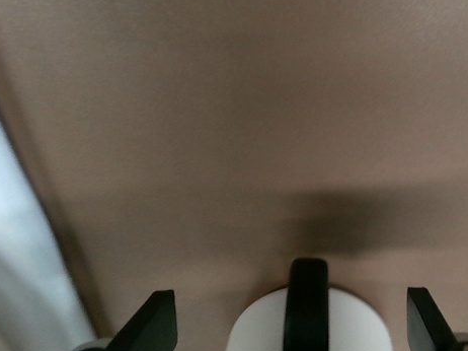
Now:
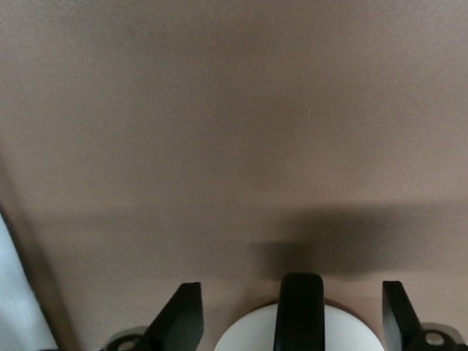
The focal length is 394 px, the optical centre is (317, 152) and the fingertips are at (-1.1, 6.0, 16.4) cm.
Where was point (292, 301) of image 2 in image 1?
[299, 290]
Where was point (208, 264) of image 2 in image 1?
[221, 244]
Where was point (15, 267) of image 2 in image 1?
[51, 246]
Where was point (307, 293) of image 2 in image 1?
[314, 282]
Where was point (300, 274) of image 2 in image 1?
[307, 260]
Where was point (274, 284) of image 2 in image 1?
[286, 267]
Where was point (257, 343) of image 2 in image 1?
[271, 332]
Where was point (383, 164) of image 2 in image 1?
[389, 150]
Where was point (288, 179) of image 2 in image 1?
[296, 164]
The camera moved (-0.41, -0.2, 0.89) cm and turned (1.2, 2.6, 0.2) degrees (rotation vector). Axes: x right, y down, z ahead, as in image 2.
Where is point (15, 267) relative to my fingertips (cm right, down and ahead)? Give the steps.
Match in image 1: (51, 246)
Lens distortion: small
With the camera's turn undone = (51, 246) rotated by (-1.2, -2.6, -0.2) degrees = (23, 259)
Shift in x = 23 - 15 = 8 px, too small to triangulate
Estimated depth ≈ 17.7 cm
Right of the camera ≈ -13.8 cm
Down from the camera ≈ 5.2 cm
Offset = (right, down, depth) - fingertips = (-13.8, 5.2, 17.7) - (-1.1, 6.0, 16.4) = (-12.7, -0.8, 1.3) cm
Is that point where the fingertips would close? no
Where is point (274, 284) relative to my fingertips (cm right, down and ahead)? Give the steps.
Match in image 1: (286, 267)
Lens distortion: small
With the camera's turn undone = (286, 267) rotated by (-1.2, -2.6, -0.2) degrees = (268, 277)
Shift in y = 277 - 284 = -7 px, too small to triangulate
Estimated depth ≈ 18.6 cm
Right of the camera = (x - centre x) × depth / focal length = (274 - 317) × 18.6 / 394 = -2.0 cm
Down from the camera = (y - centre y) × depth / focal length = (284 - 152) × 18.6 / 394 = 6.2 cm
Offset = (right, down, depth) - fingertips = (-2.0, 6.2, 18.6) - (-1.1, 6.0, 16.4) = (-0.9, 0.2, 2.2) cm
Is that point where the fingertips would close? no
